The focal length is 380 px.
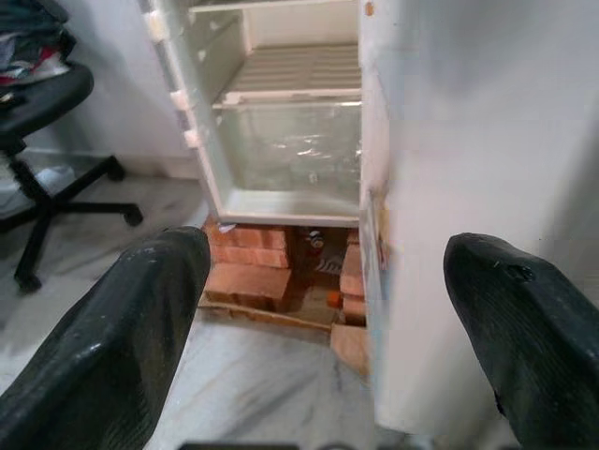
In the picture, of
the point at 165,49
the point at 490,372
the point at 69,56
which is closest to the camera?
the point at 490,372

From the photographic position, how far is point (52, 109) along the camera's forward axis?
935mm

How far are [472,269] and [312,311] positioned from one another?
2.894ft

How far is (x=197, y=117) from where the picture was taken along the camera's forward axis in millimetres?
744

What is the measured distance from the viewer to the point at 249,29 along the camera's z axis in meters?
0.899

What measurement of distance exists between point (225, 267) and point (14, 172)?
0.707 meters

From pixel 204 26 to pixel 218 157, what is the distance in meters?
0.260

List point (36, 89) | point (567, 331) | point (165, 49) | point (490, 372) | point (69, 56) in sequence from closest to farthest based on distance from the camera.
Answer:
point (567, 331)
point (490, 372)
point (165, 49)
point (36, 89)
point (69, 56)

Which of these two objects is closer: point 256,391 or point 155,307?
point 155,307

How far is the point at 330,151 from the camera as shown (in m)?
0.823

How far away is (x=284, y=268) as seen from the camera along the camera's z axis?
964mm

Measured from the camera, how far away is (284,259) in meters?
0.945

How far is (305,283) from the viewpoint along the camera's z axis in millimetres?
999

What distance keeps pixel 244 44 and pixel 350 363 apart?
777 mm

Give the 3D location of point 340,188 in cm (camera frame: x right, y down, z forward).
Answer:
(9.0, -8.2, 88.6)

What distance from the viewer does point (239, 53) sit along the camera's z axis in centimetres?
88.0

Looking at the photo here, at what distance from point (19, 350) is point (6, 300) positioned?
20.0cm

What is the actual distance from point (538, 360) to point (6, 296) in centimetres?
135.8

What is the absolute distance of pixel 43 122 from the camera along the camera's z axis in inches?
36.43

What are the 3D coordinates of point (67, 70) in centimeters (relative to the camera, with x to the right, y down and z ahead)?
(-62.0, -40.5, 98.7)

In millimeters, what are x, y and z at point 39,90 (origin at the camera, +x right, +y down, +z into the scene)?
(-655, -333, 931)

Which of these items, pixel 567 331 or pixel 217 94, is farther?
pixel 217 94

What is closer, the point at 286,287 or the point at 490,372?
the point at 490,372
